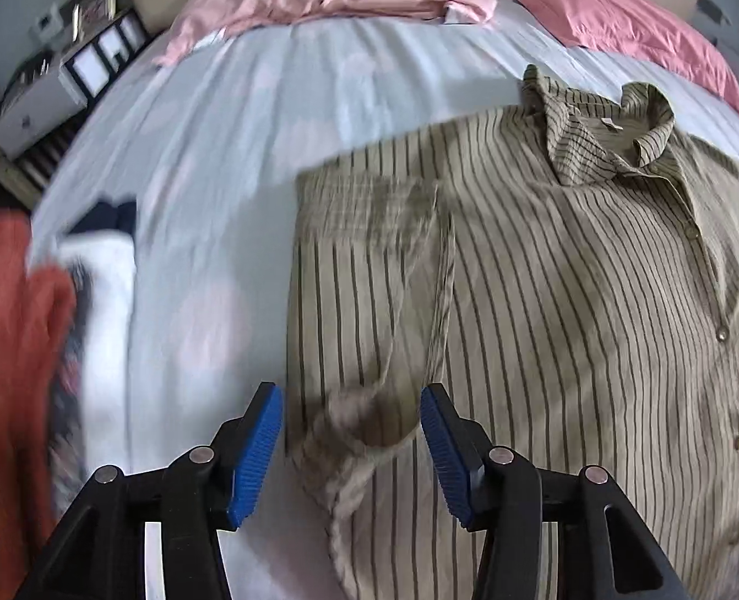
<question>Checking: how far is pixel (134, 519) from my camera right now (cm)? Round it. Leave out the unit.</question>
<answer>5</answer>
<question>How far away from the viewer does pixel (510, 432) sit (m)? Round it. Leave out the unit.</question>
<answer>0.17</answer>
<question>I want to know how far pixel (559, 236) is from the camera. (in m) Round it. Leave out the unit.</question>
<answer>0.21</answer>
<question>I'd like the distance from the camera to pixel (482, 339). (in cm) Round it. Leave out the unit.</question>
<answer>20</answer>
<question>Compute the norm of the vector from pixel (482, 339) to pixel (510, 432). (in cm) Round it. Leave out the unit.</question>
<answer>6</answer>
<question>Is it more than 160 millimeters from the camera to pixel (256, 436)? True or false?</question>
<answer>false</answer>
